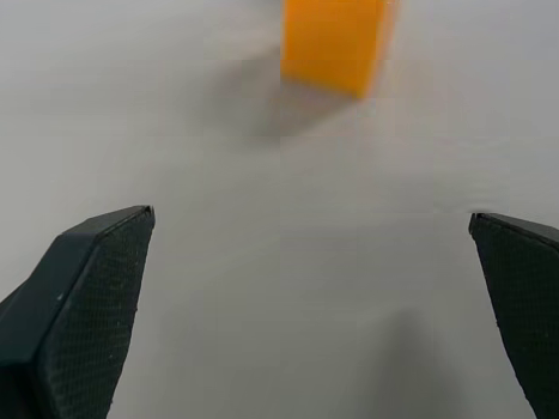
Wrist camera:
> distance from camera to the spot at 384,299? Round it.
11cm.
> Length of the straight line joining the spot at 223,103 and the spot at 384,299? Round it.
9cm.
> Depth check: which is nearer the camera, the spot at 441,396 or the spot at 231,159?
The spot at 441,396.
